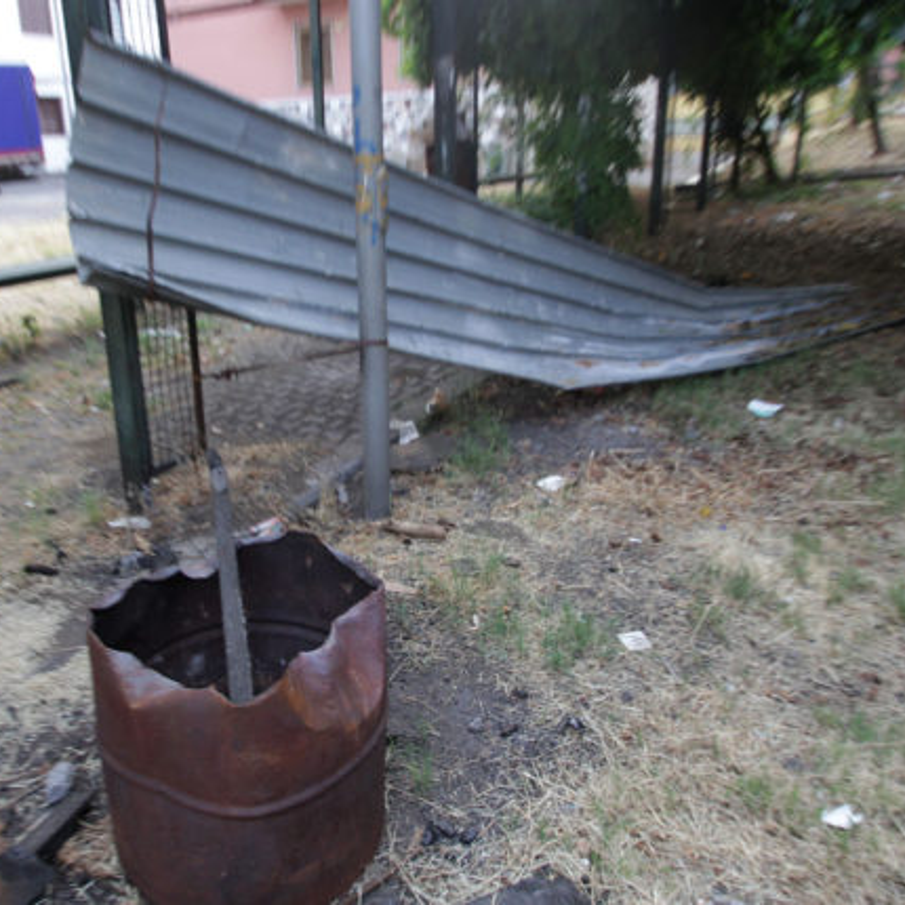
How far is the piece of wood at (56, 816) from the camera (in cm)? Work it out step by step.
Edge pixels: (22, 854), (94, 782)
True span ≈ 25.1 cm
Span in pixels = √((94 − 22)² + (854 − 782)²) = 102 px
Focal length ≈ 880 px
Distance = focal length × true span / span in pixels = 880 × 25.1 / 102 = 216.5 cm
